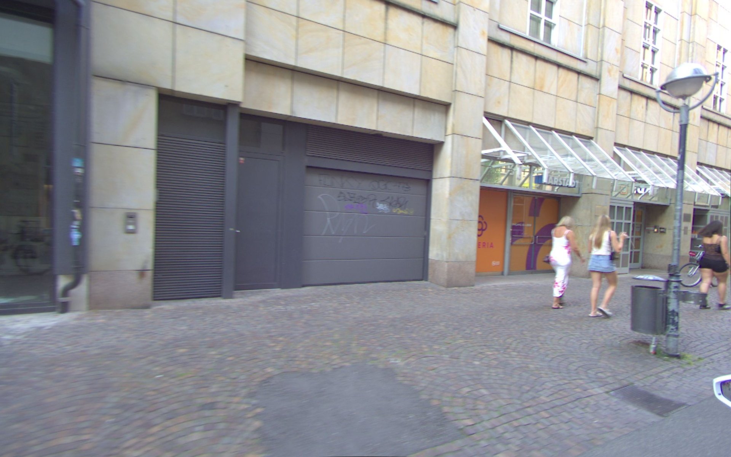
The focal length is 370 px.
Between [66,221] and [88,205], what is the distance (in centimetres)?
34

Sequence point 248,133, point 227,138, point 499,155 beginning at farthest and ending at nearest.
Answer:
point 499,155
point 248,133
point 227,138

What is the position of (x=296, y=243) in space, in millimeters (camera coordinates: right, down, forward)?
(-1382, 223, 7217)

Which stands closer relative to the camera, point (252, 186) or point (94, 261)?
point (94, 261)

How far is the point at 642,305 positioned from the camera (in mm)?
5024

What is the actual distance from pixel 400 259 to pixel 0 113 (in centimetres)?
1102

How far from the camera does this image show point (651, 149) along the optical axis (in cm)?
1242

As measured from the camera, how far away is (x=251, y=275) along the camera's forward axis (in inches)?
272

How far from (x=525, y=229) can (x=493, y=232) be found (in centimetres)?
134

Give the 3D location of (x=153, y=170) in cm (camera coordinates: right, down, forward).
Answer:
(-327, -89, 571)

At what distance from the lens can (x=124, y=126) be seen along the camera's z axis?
524cm

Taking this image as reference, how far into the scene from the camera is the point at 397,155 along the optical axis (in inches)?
323

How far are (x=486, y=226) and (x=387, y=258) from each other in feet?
11.2

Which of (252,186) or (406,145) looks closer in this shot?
(252,186)

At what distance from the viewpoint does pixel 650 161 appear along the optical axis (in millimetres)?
12992

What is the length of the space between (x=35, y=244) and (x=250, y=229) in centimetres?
294

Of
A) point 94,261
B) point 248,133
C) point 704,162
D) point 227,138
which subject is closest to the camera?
point 94,261

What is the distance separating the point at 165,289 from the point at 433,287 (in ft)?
16.4

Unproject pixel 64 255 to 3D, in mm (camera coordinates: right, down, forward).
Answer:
(-3974, 301, 4911)

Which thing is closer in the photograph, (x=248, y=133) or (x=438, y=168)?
(x=248, y=133)

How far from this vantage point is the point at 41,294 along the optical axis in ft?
16.4

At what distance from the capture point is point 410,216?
8673 millimetres

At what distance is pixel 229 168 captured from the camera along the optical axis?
6115 mm
